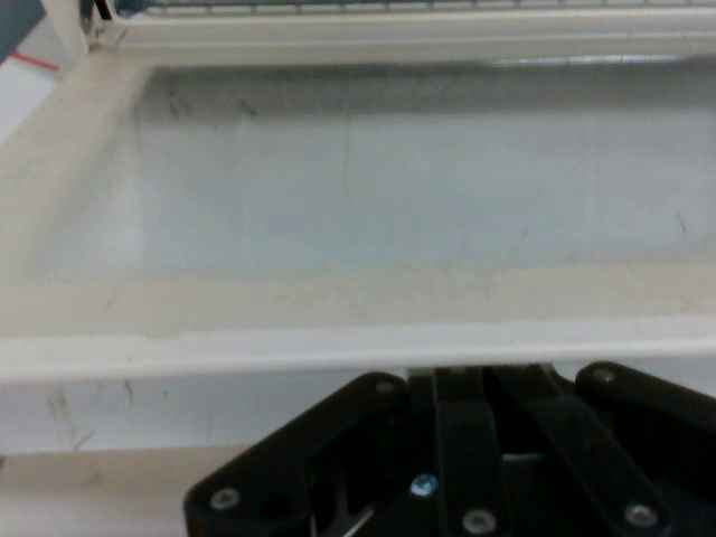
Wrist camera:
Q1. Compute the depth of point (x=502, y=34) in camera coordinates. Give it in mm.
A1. Looks like 358 mm.

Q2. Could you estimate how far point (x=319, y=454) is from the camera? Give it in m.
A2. Maybe 0.120 m.

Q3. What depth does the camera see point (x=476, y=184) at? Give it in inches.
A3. 13.0 in.

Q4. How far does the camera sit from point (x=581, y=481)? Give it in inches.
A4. 4.0 in from the camera.

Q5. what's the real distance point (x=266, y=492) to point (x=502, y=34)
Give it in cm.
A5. Straight line: 31.0 cm.

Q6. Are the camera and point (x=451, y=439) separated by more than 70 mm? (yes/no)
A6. Yes.

